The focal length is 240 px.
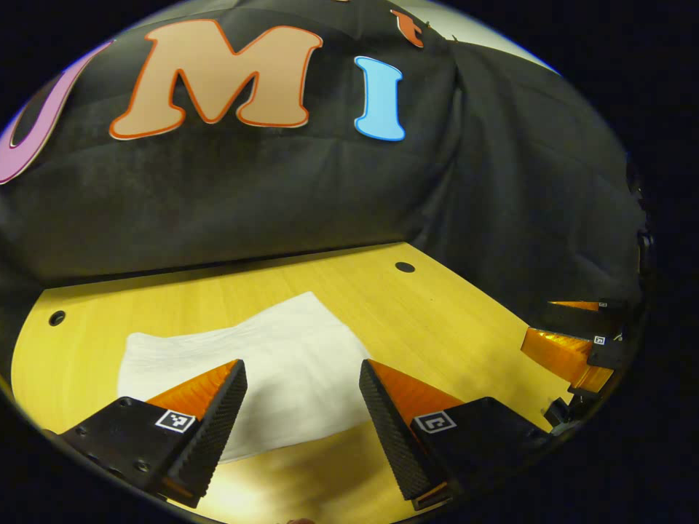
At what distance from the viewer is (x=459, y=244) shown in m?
0.61

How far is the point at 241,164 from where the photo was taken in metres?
0.27

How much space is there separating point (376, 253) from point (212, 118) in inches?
17.02

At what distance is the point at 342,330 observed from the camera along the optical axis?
288mm

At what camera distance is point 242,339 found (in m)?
0.25

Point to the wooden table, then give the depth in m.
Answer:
(461, 320), 0.346 m

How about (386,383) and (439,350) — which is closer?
(386,383)

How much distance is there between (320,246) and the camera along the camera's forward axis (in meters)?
0.45

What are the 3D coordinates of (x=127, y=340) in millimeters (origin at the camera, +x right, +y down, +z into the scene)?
(-290, 122, 188)

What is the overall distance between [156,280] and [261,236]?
232mm

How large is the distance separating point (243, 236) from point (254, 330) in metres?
0.18

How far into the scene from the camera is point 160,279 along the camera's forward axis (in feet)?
1.08

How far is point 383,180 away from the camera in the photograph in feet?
1.37

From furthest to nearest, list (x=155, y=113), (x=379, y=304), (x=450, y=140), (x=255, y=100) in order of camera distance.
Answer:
(x=450, y=140)
(x=379, y=304)
(x=255, y=100)
(x=155, y=113)

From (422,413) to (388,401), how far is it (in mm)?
18

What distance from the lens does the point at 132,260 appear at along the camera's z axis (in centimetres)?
25.8

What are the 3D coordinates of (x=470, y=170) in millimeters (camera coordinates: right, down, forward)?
(332, -268, 514)

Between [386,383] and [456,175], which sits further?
[456,175]
